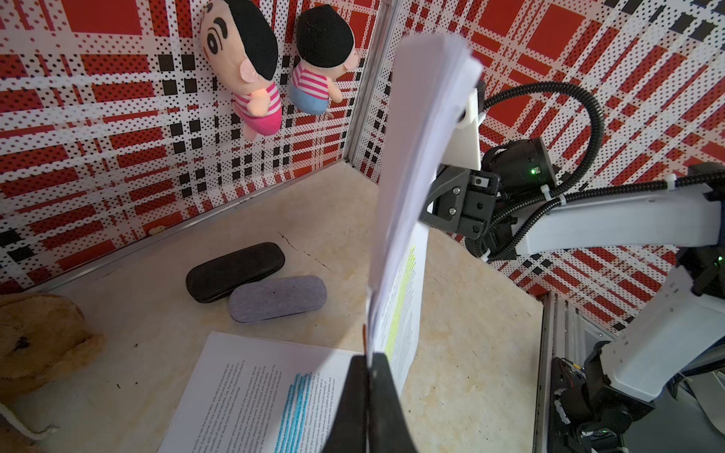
check: width of the grey case at pixel (275, 298) < 3 cm?
No
Judging by the image, how wide do you think the black case at pixel (253, 263) is? In centimeters, please. Roughly is fine.
6 cm
How far back from the lens is the grey case at pixel (275, 298)? In centimeters, please. Roughly is fine.
43 cm
